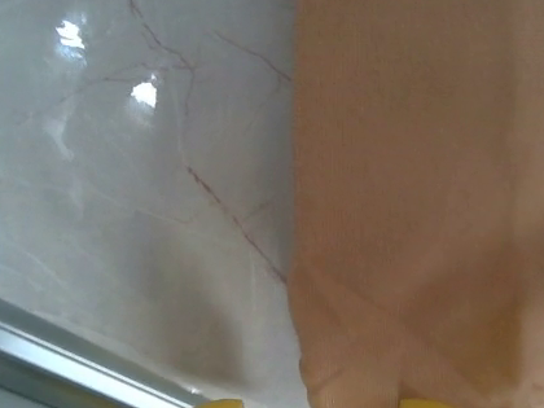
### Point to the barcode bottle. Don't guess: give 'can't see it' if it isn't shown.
can't see it

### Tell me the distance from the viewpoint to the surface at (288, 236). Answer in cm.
8.2 centimetres

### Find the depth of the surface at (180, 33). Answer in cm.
6.8 centimetres

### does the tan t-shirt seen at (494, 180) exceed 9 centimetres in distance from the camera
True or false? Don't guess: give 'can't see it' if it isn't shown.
false

